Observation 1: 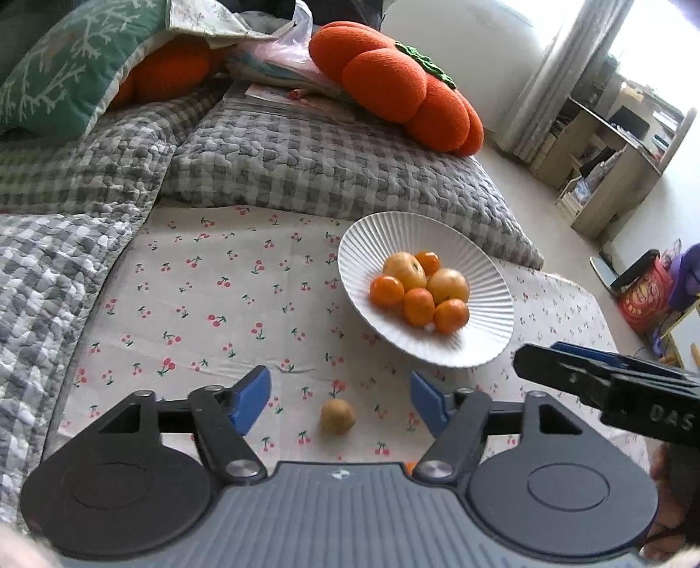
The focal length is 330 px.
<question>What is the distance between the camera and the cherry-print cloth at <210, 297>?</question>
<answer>30.6 cm</answer>
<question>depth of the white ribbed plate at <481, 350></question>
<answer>30.5 cm</answer>
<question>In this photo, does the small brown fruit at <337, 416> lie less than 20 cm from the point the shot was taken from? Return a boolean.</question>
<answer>false</answer>
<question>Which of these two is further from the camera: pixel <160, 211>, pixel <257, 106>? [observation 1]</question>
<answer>pixel <257, 106></answer>
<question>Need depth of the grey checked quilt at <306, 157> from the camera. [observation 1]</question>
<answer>38.7 cm</answer>
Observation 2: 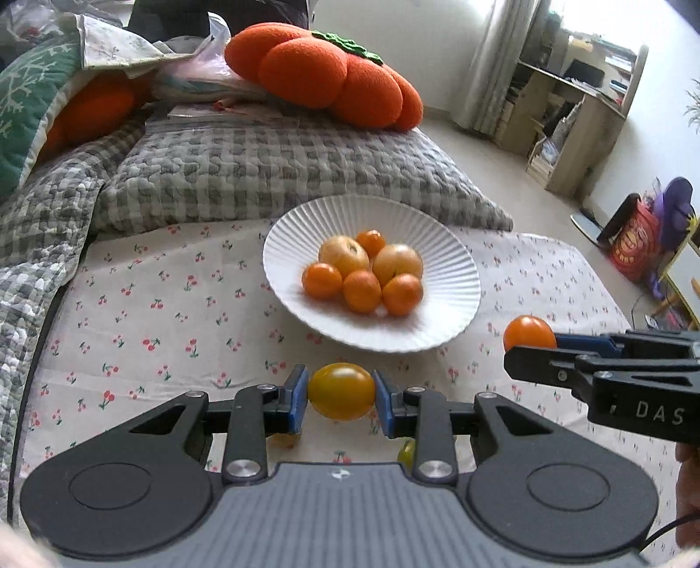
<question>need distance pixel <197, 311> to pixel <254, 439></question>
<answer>24.6 cm</answer>
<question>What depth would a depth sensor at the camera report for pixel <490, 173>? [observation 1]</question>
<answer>171.9 cm</answer>
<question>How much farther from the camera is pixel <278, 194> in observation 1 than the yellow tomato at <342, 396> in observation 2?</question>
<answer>25.0 cm</answer>
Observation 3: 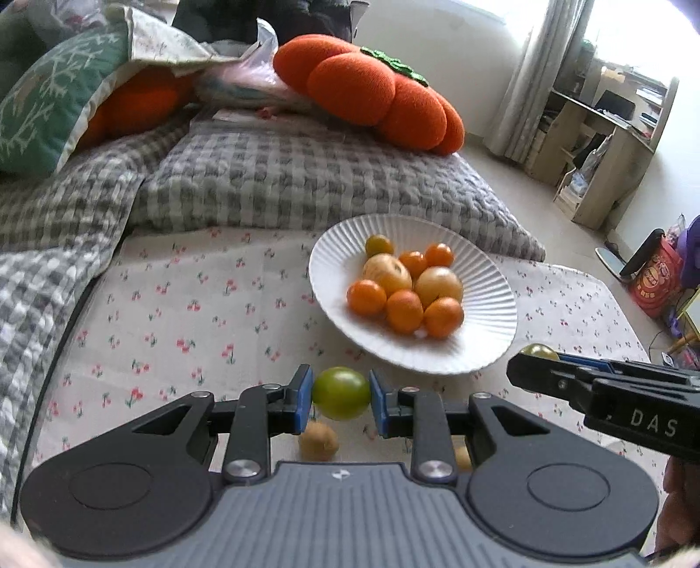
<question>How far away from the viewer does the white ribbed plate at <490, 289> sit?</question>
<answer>32.9 cm</answer>
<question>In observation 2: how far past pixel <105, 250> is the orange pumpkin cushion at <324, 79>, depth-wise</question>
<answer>6.6 cm</answer>
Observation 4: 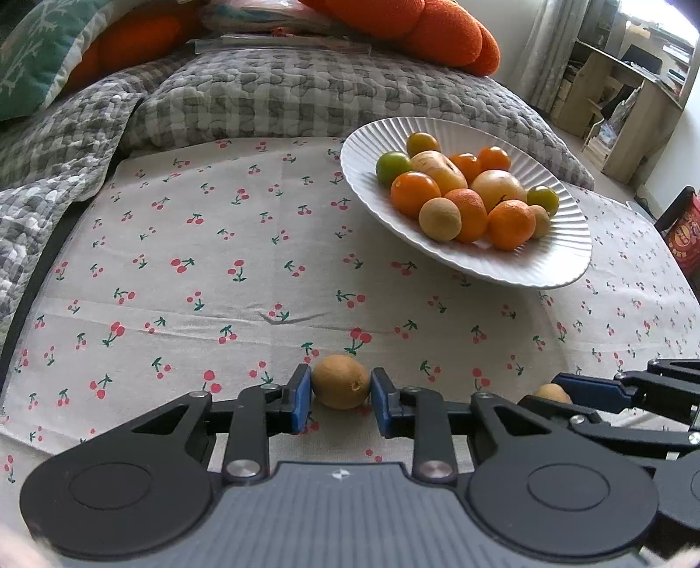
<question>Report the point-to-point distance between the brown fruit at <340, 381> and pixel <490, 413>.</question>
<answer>7.3 cm</answer>
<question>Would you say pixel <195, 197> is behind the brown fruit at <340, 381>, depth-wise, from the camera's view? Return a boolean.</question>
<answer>true</answer>
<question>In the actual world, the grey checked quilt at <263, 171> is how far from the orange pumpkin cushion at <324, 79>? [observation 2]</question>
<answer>16.9 cm</answer>
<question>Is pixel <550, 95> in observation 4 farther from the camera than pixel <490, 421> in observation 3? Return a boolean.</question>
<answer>true</answer>
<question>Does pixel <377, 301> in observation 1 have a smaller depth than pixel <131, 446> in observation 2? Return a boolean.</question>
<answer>false</answer>
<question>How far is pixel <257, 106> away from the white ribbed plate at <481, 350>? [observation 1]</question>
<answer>46.4 cm</answer>
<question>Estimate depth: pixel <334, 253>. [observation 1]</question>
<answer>38.4 cm</answer>
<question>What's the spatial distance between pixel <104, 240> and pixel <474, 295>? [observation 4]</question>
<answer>28.8 cm</answer>
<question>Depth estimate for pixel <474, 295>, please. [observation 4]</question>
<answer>21.3 cm</answer>
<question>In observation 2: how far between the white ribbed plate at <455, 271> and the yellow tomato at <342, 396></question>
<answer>23.3 cm</answer>
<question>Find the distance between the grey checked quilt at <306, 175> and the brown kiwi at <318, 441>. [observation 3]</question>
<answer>30.4 cm</answer>
